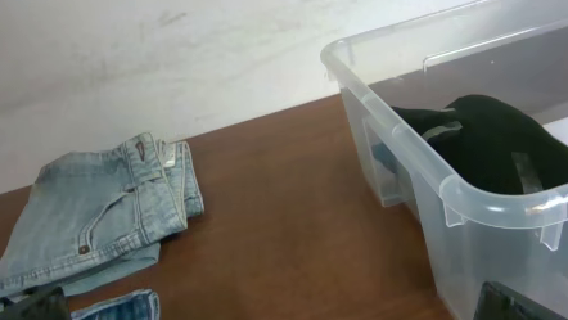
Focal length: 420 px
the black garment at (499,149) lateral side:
right
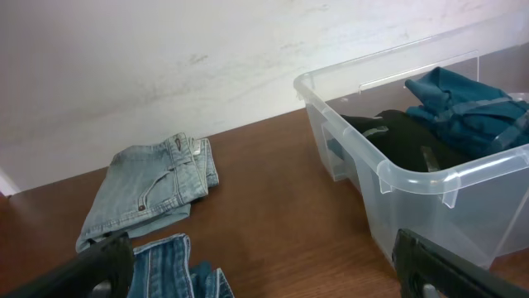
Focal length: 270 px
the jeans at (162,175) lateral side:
left
